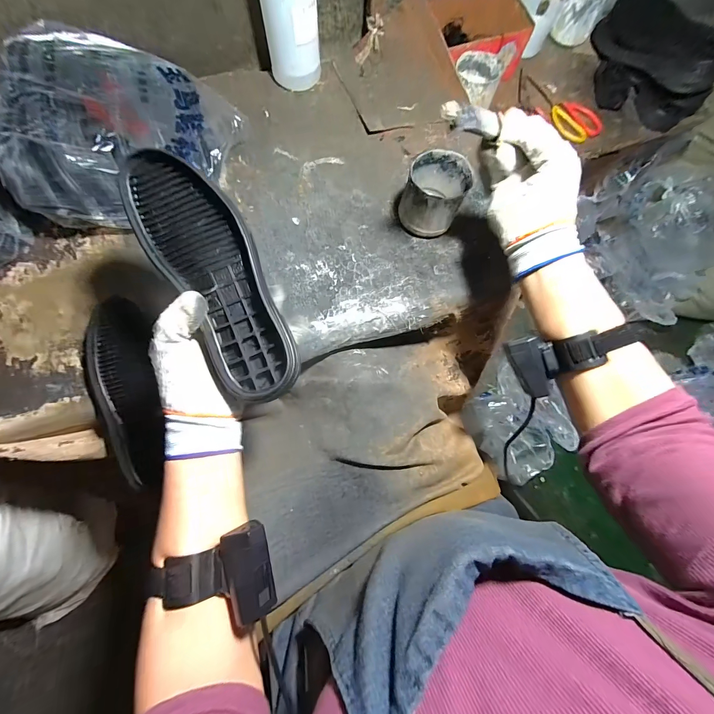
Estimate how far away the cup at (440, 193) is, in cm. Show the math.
Edge pixels: (450, 150), (420, 237)
Actual size across the view ≈ 14.3 cm
Apparent size = √((450 - 420)² + (237 - 150)²) = 92 px
Focal length ≈ 310 px
Depth = focal length · actual size / apparent size = 310 · 14.3 / 92 = 48.2 cm
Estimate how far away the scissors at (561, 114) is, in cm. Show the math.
Edge pixels: (518, 88), (600, 133)
Actual size across the view ≈ 19.7 cm
Apparent size = √((600 - 518)² + (133 - 88)²) = 94 px
Depth = focal length · actual size / apparent size = 310 · 19.7 / 94 = 65.0 cm
